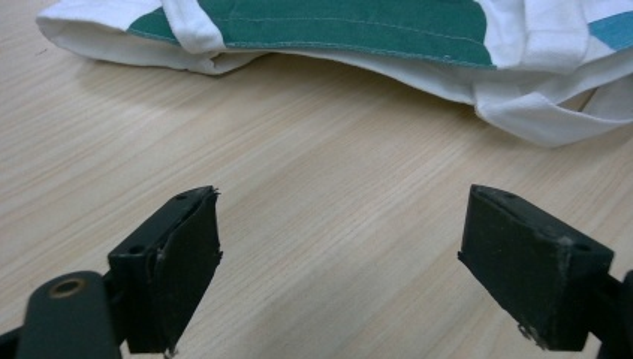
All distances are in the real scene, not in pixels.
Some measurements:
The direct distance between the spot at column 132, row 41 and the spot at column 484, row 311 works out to 25 cm.
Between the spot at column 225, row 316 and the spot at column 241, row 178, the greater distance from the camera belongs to the spot at column 241, row 178.
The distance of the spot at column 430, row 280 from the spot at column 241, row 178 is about 10 cm.
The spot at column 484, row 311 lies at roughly 13 cm from the camera.
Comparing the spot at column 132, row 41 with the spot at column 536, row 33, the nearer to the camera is the spot at column 536, row 33.
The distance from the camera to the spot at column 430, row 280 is 13 cm.
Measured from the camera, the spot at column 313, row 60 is 21 cm away.
